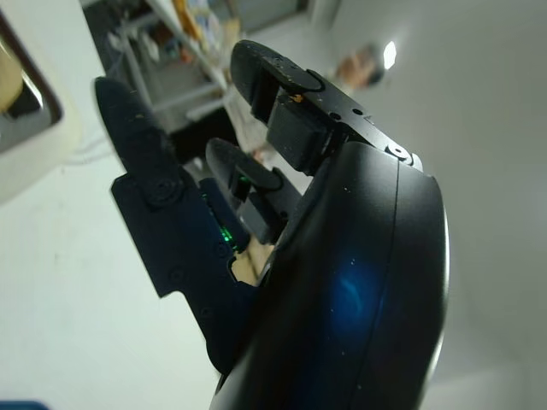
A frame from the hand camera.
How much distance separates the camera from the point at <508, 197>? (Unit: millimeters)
Around 2162 mm
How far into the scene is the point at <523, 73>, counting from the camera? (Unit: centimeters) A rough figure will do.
Around 181 cm
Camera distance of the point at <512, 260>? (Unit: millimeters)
Around 2260 mm
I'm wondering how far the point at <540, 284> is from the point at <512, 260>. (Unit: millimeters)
Around 260 mm
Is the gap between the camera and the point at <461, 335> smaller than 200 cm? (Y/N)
N
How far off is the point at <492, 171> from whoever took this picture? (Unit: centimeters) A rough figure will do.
Around 222 cm
